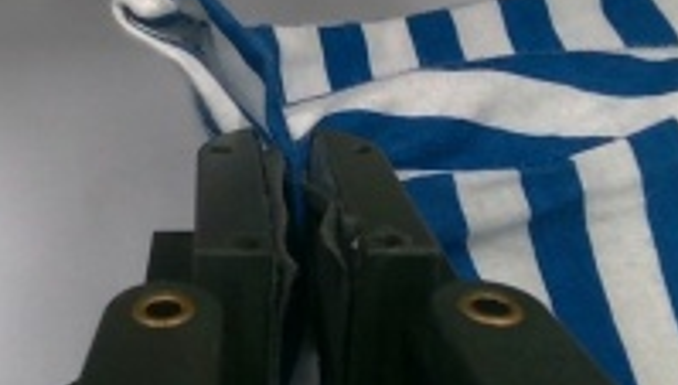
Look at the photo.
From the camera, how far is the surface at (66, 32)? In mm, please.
~172 mm.
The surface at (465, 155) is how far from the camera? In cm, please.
~15.0 cm.
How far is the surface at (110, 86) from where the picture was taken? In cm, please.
~16.5 cm.
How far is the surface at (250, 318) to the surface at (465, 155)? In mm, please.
~83 mm.
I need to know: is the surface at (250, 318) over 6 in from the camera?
Nope.
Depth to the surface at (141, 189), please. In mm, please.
~151 mm.
